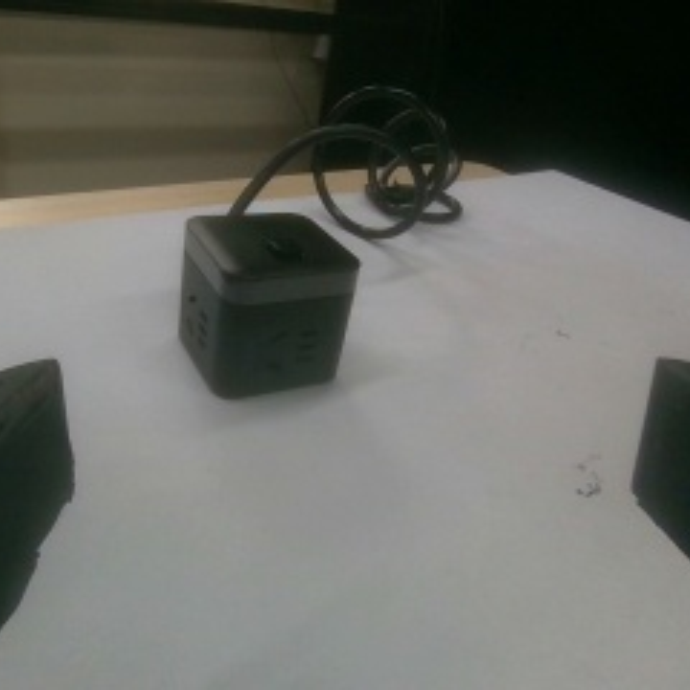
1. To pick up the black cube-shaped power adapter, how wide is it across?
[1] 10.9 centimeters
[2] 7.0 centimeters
2
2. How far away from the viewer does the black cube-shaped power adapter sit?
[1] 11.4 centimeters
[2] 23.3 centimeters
2
